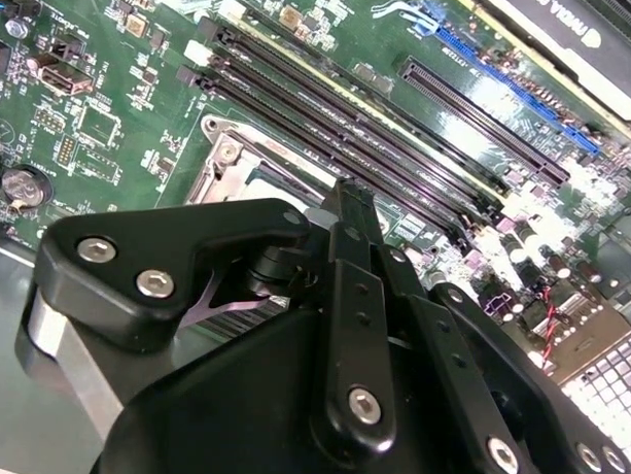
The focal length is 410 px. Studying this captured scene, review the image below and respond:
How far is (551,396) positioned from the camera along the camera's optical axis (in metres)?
0.090

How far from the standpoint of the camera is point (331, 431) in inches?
2.36

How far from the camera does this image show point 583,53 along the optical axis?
100 millimetres

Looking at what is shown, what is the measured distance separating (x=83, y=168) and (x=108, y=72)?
0.050 metres

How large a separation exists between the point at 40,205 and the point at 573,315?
0.920 feet

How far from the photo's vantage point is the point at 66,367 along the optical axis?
7.4 cm

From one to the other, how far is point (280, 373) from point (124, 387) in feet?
0.084

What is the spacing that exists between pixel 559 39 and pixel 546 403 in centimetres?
8.7

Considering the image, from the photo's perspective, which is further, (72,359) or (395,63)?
(395,63)

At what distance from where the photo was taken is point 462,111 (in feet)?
0.555

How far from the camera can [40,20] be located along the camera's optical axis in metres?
0.167

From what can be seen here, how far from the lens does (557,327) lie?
21.2 cm

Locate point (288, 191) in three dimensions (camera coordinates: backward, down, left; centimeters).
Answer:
(-19.2, -2.2, 1.3)

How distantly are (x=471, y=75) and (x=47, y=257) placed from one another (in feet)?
0.543

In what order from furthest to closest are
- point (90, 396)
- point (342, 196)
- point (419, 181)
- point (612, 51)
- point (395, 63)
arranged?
point (419, 181) > point (395, 63) > point (342, 196) > point (612, 51) > point (90, 396)

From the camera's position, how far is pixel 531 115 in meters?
0.176

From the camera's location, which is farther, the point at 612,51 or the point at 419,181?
the point at 419,181

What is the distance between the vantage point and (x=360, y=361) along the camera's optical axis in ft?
0.235

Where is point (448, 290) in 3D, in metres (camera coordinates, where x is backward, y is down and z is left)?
(-0.120, 0.016, -0.039)

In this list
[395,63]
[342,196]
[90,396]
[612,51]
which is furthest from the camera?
[395,63]

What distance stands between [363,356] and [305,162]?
0.129 m

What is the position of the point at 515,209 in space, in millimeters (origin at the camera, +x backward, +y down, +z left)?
(-179, -12, -89)
